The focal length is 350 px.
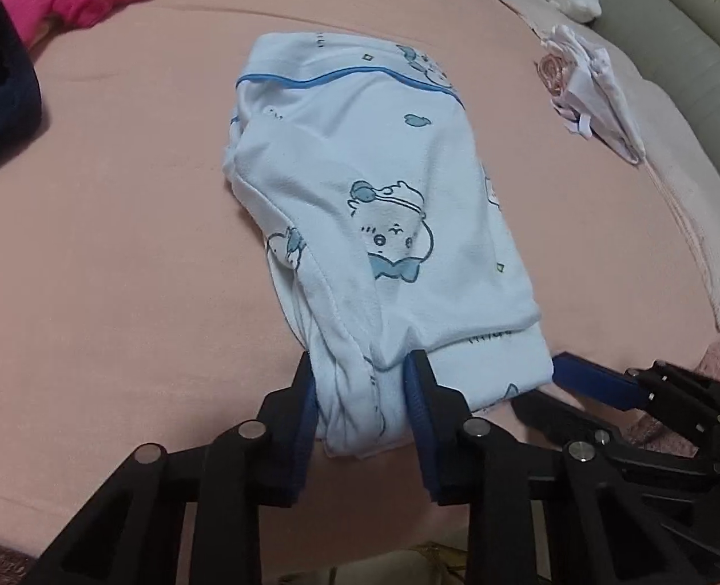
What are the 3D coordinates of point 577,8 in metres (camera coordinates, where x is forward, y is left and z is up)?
(0.624, -0.640, 0.815)

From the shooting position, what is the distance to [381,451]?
120 mm

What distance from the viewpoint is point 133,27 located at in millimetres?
168

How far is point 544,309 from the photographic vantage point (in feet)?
0.593

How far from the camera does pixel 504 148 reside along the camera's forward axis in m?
0.236

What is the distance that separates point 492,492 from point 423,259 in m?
0.088

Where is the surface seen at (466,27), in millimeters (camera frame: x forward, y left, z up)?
(364, -147, 358)

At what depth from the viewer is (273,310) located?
0.426 ft

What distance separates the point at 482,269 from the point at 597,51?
1.240 ft

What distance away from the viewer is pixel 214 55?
0.585ft

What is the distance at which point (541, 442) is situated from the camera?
0.145 meters

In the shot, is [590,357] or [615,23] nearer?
[590,357]

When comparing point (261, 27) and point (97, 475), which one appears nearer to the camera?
point (97, 475)

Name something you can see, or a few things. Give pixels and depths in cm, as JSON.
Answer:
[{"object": "pink bed sheet", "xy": [100, 265], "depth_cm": 11.1}, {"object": "light blue garment", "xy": [369, 190], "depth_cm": 12.7}]

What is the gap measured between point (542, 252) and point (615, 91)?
294mm

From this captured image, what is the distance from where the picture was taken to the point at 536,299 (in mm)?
181

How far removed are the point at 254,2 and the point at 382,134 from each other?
0.777 feet

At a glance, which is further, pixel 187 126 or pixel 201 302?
pixel 187 126
